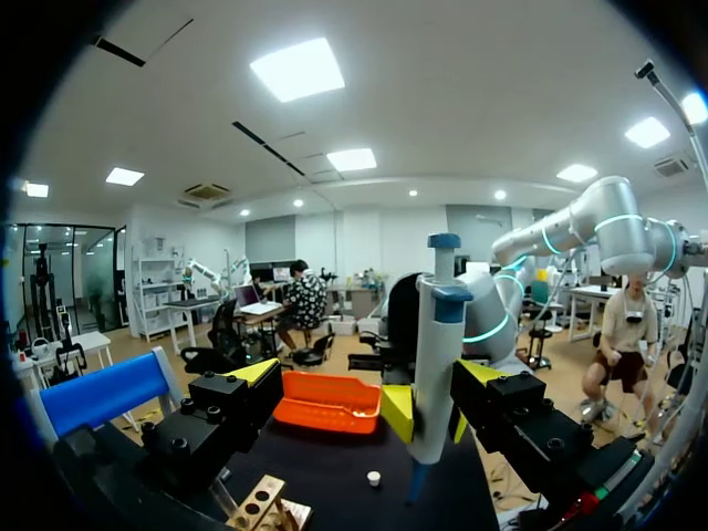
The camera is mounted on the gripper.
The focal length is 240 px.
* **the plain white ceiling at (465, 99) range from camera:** 1542 mm
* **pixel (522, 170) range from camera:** 2915 mm
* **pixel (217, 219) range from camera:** 4966 mm
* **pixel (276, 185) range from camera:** 3699 mm
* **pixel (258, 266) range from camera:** 5804 mm
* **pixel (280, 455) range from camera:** 373 mm
